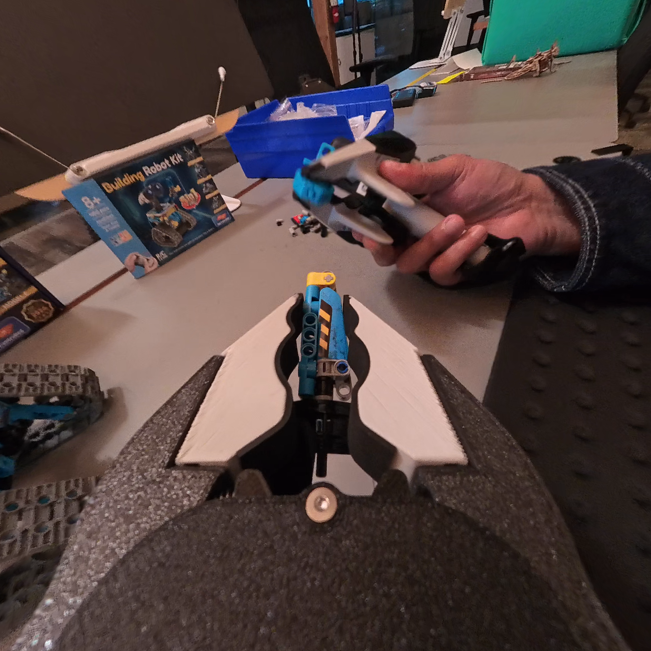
Q1. Where along the depth axis is the point at 563,353, counting from the camera?
A1. About 194 millimeters.

Q2. Using depth, how far is the point at 457,176 from the point at 292,5?
A2. About 1647 millimeters.

Q3. what is distance between the point at 563,353 and the point at 48,266
A3. About 3174 millimeters.

Q4. Would you say the point at 48,266 is behind the point at 292,5, depth-wise, from the camera's view?
A4. Yep.

Q5. how far apart the point at 477,209 and the point at 229,61
A5. About 468 millimeters.

Q6. How far from the camera would you say the point at 477,209 is?
A6. About 223 millimeters.

Q7. What's the range from the camera to the point at 229,61?
A7. About 432 millimeters.

Q8. Which of the point at 457,176 and the point at 74,80 is the camera farther from?
A8. The point at 74,80.

